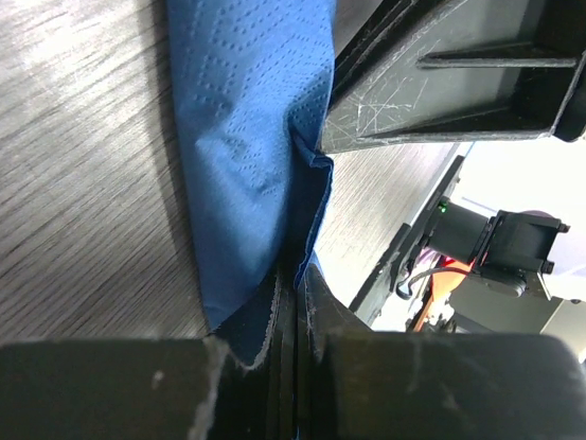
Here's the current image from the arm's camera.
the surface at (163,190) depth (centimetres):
9.7
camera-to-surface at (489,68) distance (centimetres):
12.4
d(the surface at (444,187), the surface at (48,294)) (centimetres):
48.0
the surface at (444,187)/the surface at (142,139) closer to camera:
surface at (142,139)
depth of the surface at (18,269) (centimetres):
7.3
